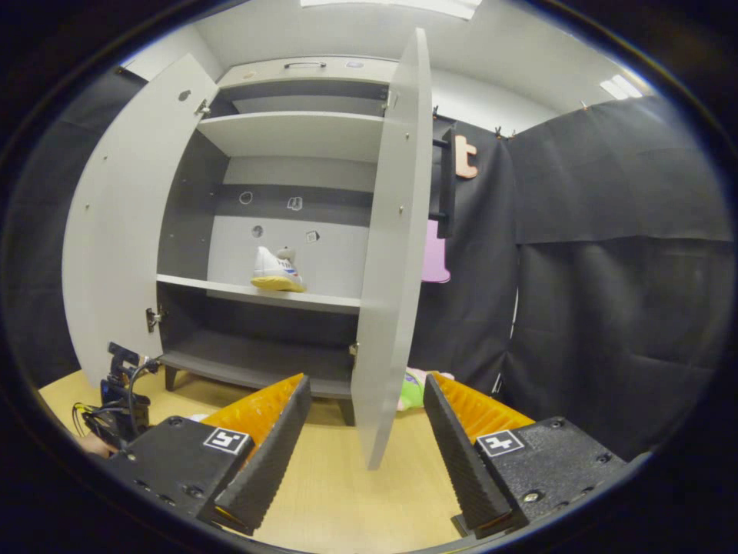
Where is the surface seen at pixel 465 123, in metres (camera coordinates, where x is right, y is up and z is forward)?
(0.543, 0.982, 1.048)

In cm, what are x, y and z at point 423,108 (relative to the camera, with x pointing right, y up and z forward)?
(5.8, 20.2, 19.8)

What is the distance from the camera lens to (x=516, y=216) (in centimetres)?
105.0

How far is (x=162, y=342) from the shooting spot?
1.323 ft

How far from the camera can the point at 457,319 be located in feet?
3.523

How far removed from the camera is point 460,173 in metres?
1.042

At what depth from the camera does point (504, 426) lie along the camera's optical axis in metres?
0.075

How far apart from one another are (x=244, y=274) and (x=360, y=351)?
49.8 centimetres

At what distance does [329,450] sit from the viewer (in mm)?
362

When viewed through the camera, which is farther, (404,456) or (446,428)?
(404,456)

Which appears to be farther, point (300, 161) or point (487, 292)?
point (487, 292)

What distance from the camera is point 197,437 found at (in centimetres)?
5.4

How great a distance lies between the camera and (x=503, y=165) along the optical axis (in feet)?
3.442

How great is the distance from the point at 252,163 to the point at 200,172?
0.216 metres

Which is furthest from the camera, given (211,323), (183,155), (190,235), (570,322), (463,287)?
(463,287)

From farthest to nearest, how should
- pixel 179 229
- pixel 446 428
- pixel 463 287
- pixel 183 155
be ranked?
pixel 463 287 > pixel 179 229 > pixel 183 155 > pixel 446 428

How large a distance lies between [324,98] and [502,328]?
131.6 centimetres

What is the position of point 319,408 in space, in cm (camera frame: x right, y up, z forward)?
(-12.1, -36.5, 51.7)

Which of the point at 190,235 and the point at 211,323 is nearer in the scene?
the point at 190,235

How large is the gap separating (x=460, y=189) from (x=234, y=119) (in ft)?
3.251

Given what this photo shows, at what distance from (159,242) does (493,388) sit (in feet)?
5.212

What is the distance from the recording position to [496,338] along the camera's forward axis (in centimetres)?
109.2

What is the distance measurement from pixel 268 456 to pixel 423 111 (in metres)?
0.320
